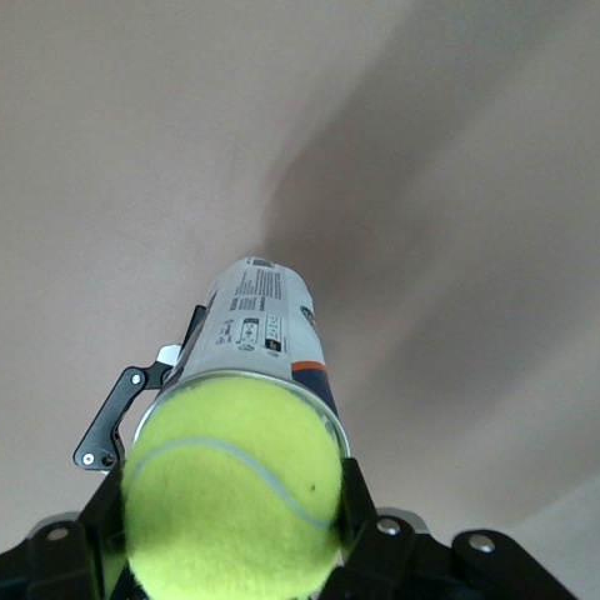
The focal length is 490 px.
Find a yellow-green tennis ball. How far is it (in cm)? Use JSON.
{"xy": [233, 474], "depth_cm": 12.6}
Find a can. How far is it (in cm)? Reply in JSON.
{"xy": [258, 328], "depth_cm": 18.9}
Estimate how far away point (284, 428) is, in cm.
13.7
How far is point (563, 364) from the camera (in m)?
0.43
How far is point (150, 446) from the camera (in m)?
0.14
